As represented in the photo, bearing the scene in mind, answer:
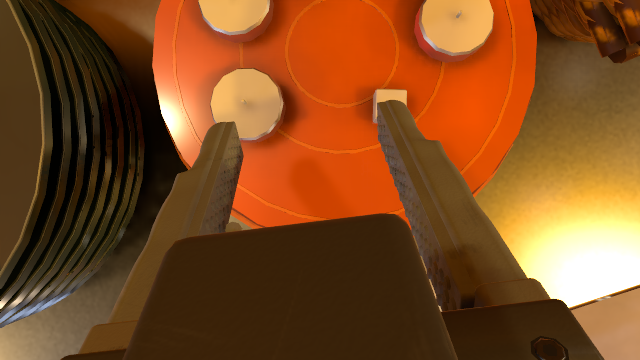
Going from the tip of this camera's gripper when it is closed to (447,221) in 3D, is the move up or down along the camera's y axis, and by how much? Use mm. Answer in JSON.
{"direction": "down", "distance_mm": 31}

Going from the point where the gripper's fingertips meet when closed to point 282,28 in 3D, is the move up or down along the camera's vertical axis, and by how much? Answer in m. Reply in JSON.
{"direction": "up", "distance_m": 0.062}

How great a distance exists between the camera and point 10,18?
0.20 metres

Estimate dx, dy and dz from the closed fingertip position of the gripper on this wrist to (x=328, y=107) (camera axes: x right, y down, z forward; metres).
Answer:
(0.009, -0.018, 0.050)

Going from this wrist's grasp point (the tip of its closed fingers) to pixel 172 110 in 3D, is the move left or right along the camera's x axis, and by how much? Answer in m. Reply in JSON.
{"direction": "left", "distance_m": 0.076}

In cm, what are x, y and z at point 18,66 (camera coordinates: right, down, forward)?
(-14.7, -5.5, 19.7)

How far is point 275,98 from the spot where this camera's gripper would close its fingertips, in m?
0.04

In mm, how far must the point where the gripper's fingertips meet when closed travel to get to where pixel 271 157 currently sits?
56

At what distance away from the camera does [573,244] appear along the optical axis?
301 mm

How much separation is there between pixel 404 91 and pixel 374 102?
0.02m

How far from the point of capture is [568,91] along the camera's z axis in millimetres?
303

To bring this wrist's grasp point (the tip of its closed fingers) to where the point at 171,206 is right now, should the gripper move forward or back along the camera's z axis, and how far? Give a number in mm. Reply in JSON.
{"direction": "back", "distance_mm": 52}

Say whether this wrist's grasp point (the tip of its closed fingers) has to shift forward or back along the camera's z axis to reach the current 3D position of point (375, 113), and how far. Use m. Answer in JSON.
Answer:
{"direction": "forward", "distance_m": 0.038}

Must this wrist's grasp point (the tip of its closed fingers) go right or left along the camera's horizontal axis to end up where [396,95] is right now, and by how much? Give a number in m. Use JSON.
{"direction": "right", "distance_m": 0.044}

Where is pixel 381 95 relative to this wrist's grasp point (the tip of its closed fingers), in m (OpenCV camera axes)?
(0.036, -0.022, 0.037)

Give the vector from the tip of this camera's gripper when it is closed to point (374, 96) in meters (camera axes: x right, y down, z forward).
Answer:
(0.033, -0.023, 0.042)

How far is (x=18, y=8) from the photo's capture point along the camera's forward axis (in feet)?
0.64

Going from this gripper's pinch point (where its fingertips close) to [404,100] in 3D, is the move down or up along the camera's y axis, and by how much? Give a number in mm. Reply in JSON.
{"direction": "up", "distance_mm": 19}
